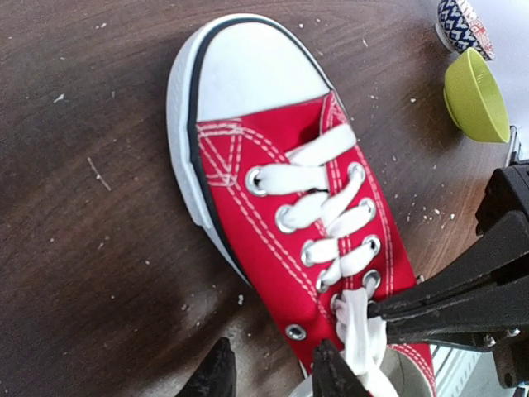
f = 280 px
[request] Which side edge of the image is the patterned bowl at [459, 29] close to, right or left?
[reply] right
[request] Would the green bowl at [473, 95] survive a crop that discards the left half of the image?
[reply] yes
